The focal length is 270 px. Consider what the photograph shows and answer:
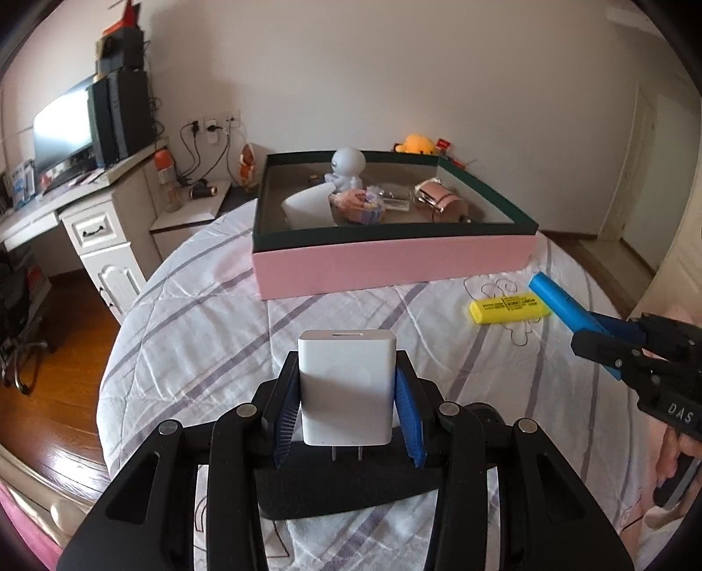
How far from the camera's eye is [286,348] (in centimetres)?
17.7

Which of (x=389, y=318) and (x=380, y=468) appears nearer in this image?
(x=380, y=468)

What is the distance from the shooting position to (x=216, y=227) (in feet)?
0.96

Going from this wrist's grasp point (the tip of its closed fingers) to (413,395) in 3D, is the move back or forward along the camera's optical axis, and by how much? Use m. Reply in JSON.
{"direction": "back", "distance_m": 0.046}

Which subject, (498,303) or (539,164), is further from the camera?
(539,164)

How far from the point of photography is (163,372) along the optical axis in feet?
0.49

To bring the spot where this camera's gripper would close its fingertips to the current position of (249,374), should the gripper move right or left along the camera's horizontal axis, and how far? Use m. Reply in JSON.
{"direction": "left", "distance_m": 0.060}

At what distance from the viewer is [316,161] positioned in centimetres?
36.2

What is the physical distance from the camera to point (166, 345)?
16.6cm

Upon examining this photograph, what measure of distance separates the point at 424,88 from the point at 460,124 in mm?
287

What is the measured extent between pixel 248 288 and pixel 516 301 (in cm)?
23.4

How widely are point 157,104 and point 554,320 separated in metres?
1.49

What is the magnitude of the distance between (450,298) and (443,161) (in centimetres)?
27.4

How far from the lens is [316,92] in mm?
968

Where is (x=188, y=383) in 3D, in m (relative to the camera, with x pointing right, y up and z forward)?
(-0.101, -0.061, 0.147)

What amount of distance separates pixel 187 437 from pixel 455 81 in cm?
157.5

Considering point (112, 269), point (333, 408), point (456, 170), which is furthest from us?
point (112, 269)

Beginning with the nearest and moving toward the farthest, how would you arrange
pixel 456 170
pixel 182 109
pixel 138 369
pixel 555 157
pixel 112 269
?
pixel 138 369 < pixel 456 170 < pixel 112 269 < pixel 182 109 < pixel 555 157

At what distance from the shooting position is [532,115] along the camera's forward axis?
3.712ft

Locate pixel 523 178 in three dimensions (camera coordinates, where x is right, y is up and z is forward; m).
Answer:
(1.232, 0.762, 1.448)

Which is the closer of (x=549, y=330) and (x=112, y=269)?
(x=549, y=330)

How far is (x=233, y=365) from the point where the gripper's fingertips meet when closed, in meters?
0.08

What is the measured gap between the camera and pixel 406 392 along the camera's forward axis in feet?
0.29

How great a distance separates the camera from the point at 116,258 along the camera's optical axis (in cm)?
72.2

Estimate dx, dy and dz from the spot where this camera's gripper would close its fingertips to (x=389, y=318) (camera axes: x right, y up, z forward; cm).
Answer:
(3.4, 1.2, 7.3)

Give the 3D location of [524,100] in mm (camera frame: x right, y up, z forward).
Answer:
(1094, 1145, 1068)

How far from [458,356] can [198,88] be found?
133.9 cm
